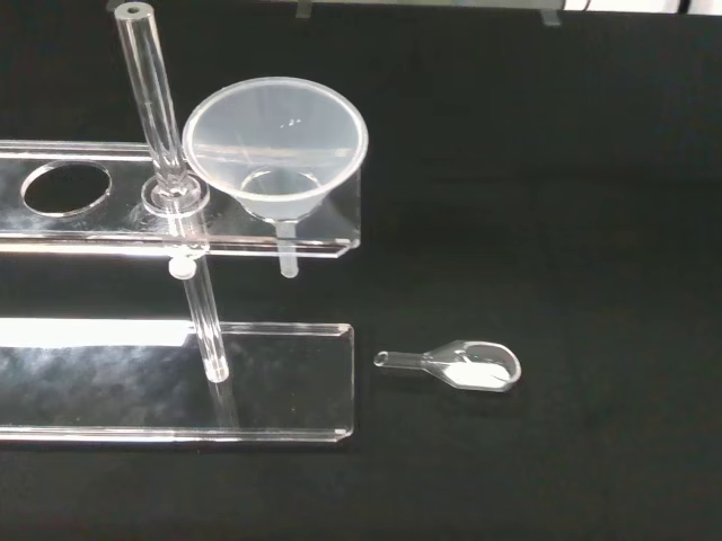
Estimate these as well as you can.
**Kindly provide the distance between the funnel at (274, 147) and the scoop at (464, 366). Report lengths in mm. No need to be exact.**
227 mm

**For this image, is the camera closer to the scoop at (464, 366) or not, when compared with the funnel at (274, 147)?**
No

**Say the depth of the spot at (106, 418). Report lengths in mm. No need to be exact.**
481 mm

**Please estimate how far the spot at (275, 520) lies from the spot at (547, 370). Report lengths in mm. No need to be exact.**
228 mm

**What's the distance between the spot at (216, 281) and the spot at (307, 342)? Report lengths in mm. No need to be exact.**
99 mm

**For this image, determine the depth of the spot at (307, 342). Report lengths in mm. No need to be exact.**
529 mm

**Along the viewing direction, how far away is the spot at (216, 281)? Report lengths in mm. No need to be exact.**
568 mm

